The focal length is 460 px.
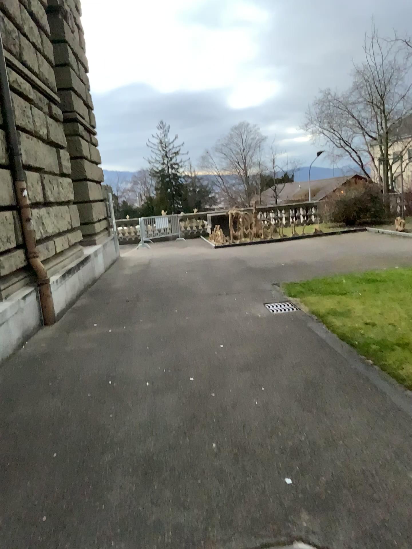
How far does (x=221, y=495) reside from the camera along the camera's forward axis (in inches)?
94.2

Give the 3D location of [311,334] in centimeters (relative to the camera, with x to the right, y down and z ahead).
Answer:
(115, 72, 497)

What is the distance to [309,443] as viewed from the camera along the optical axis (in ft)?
9.26

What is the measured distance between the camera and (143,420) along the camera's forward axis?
10.8ft

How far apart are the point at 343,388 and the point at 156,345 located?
6.97 feet

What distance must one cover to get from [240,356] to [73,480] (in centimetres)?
221

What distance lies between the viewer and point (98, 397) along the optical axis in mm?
3709

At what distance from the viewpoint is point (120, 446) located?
116 inches

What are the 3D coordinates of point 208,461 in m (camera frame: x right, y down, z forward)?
(0.02, 1.15, 2.72)

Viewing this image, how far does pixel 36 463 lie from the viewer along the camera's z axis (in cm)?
279

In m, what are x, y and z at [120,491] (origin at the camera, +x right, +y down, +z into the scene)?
(-0.46, 1.21, 2.48)

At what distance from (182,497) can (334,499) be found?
778 mm

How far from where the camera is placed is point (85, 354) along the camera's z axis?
4805 millimetres

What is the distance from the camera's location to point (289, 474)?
8.30 feet

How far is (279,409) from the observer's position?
331cm

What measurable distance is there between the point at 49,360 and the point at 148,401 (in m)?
1.58
